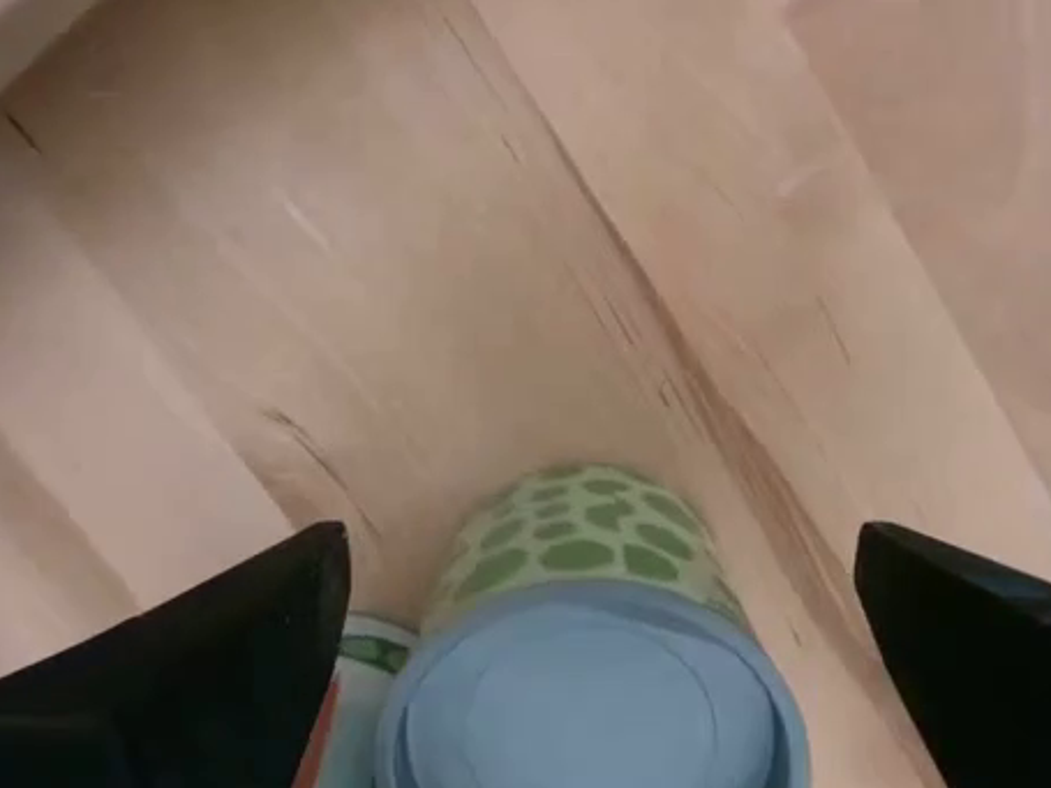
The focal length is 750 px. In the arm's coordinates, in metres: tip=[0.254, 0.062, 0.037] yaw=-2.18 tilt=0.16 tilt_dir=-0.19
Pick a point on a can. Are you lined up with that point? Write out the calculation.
Can: at (585, 680)
Spot straight below the gripper: (614, 524)
Gap right in the picture ~ -0.004 m
Gap up in the picture ~ -0.024 m
Picture right, in the arm's axes = (cos(yaw), sin(yaw)) = (cos(-2.18), sin(-2.18)) = (-0.572, -0.820)
Picture up, in the arm's axes = (-sin(yaw), cos(yaw)) = (0.820, -0.572)
Move = gap right * picture right + gap up * picture up = -0.004 * (-0.572, -0.820) + (-0.024) * (0.820, -0.572) = (-0.017, 0.017) m
Goal = tip + move = (0.254, 0.062) + (-0.017, 0.017) = (0.237, 0.079) m
Distance to move = sqrt((-0.017)**2 + 0.017**2) = 0.024 m
Lined up (within 0.02 m)? 0.024 >= 0.02, so no
